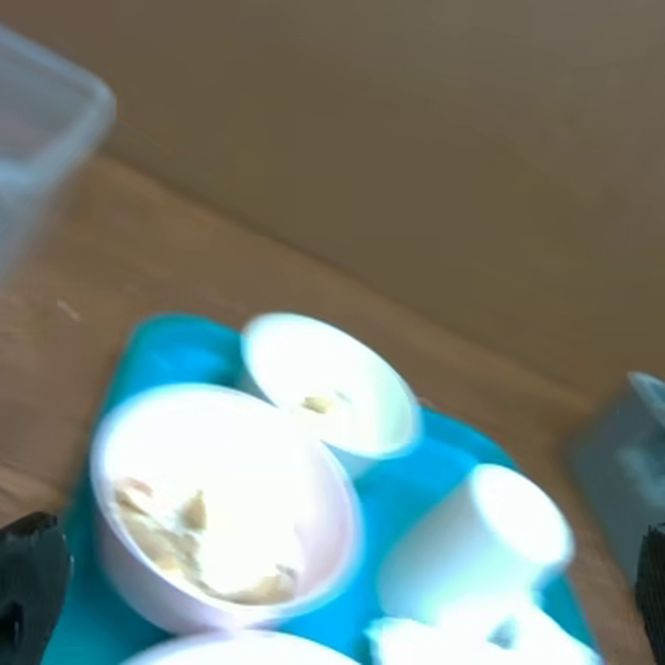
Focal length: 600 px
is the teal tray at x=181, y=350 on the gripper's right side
no
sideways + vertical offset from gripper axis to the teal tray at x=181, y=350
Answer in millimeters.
112 to the left, 107 down
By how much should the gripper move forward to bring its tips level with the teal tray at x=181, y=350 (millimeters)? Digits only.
271
